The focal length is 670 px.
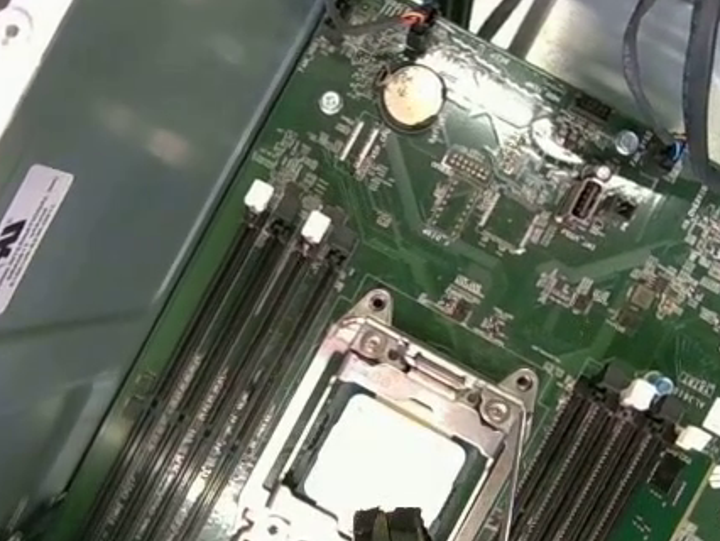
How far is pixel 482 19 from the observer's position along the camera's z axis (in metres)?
0.244

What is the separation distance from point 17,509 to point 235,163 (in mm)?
130

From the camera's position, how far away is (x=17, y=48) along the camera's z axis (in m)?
0.078

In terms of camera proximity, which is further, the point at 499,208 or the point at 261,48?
the point at 499,208

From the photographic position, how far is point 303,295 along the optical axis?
224 millimetres

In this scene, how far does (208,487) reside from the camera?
0.223 metres

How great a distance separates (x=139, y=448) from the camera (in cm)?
22.2

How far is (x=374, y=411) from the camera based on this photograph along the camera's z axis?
8.58 inches

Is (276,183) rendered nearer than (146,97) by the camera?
No

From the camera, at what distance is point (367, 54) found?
0.228 meters

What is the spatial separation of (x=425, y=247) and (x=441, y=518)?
0.295ft

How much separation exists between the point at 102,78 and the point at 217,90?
0.204 ft

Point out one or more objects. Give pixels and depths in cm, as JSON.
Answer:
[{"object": "cpu", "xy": [384, 460], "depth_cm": 21.8}, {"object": "metal-framed socket", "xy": [497, 415], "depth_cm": 22.1}]

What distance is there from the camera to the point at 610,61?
0.793ft

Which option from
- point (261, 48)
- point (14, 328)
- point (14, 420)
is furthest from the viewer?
point (261, 48)

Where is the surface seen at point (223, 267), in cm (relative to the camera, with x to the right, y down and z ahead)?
(-4.5, -0.1, 22.2)

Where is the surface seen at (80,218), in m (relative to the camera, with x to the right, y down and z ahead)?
(-0.058, -0.011, 0.138)

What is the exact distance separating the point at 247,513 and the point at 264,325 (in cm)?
6.3
